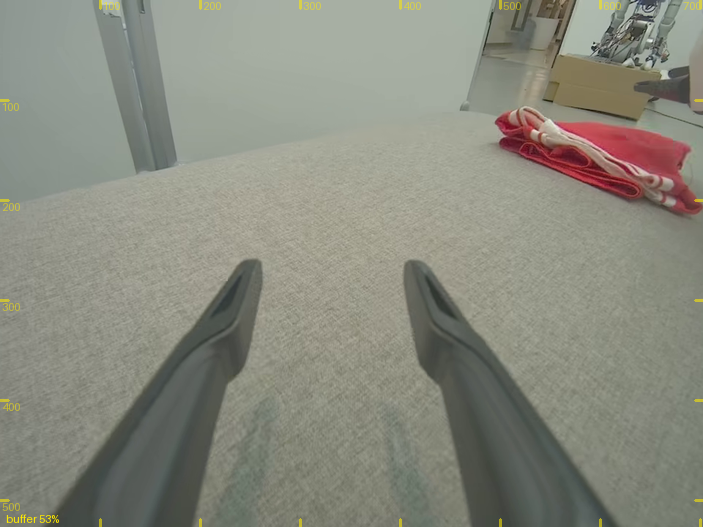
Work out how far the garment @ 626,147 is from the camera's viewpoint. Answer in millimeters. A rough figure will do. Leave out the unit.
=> 364
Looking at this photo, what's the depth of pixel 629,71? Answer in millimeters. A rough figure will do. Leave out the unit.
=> 2140
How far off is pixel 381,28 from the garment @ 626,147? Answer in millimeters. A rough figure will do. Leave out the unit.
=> 626
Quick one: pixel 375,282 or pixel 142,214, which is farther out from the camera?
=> pixel 142,214
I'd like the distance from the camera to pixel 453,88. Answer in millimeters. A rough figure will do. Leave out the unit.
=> 1085
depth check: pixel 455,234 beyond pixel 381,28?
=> No
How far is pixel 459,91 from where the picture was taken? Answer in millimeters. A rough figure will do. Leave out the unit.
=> 1113
